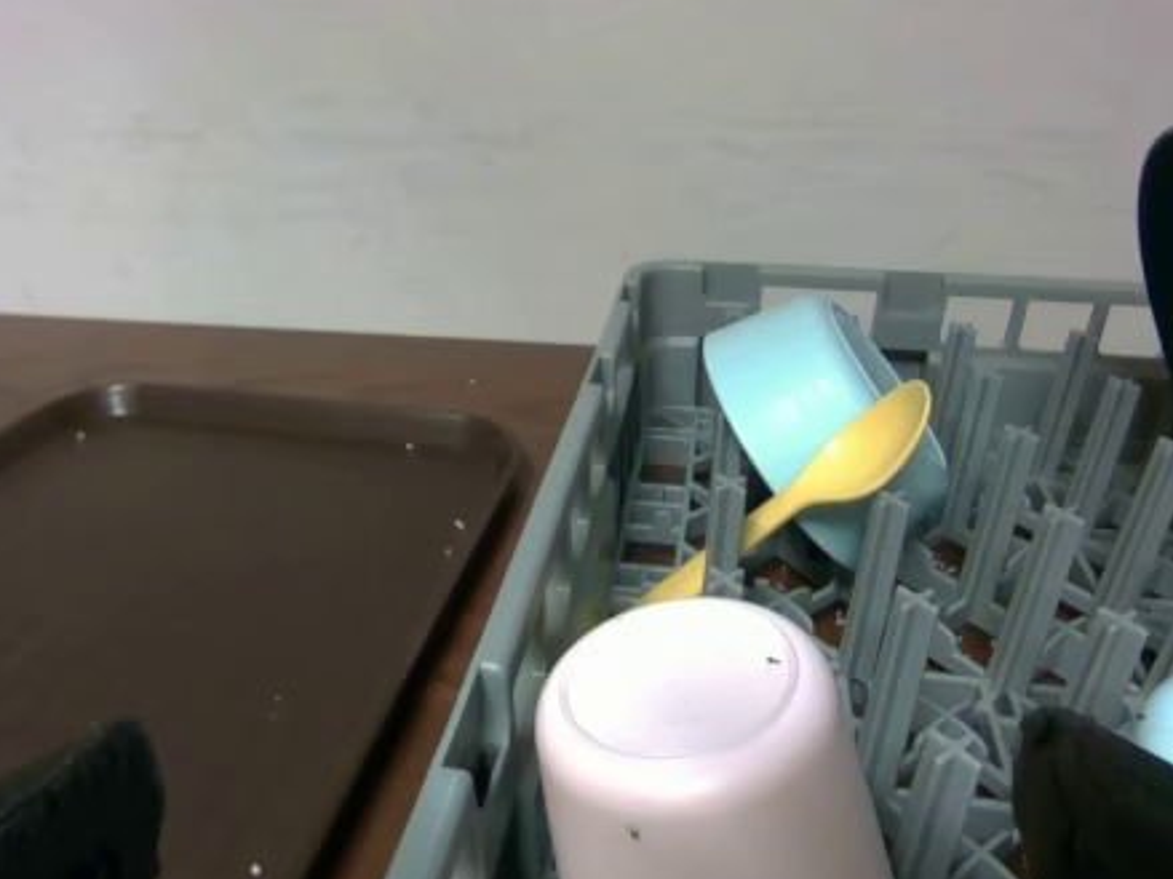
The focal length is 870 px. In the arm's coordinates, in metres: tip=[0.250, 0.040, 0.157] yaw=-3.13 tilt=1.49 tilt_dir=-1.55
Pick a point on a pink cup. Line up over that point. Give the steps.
Pink cup: at (712, 773)
Where the gripper would land: below the picture
Gap right in the picture ~ 0.022 m
Gap up in the picture ~ 0.034 m
Picture right, in the arm's axes = (cos(yaw), sin(yaw)) = (cos(-3.13), sin(-3.13)) = (-1.000, -0.012)
Picture up, in the arm's axes = (-sin(yaw), cos(yaw)) = (0.012, -1.000)
Move = gap right * picture right + gap up * picture up = 0.022 * (-1.000, -0.012) + 0.034 * (0.012, -1.000) = (-0.022, -0.034) m
Target = tip + move = (0.250, 0.040) + (-0.022, -0.034) = (0.228, 0.006) m
Length of the move = sqrt((-0.022)**2 + (-0.034)**2) = 0.040 m
Lined up before the move (within 0.02 m)? 0.040 >= 0.02, so no
